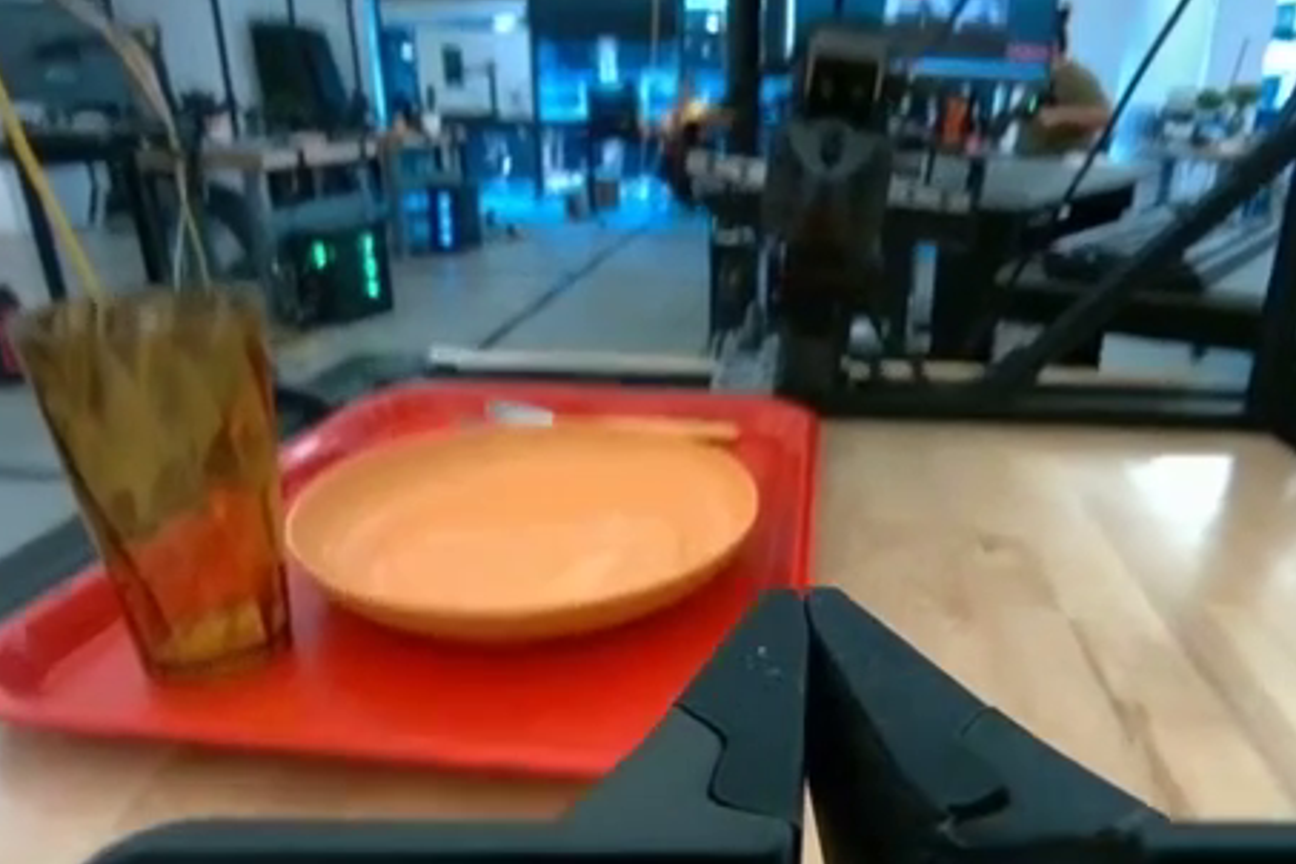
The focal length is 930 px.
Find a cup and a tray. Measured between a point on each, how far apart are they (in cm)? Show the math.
Cup: at (158, 476), depth ≈ 35.7 cm
Tray: at (370, 688), depth ≈ 39.7 cm
Difference across the image ≈ 11.3 cm
Depth difference = 39.7 - 35.7 = 4.0 cm
Straight-line distance = sqrt(difference across the image^2 + depth difference^2) = sqrt(11.3^2 + 4.0^2) = 12.0 cm
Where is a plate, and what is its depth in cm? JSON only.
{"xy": [522, 527], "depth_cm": 53.3}
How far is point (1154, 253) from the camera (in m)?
0.702
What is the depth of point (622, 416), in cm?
72.9
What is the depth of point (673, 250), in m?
5.490
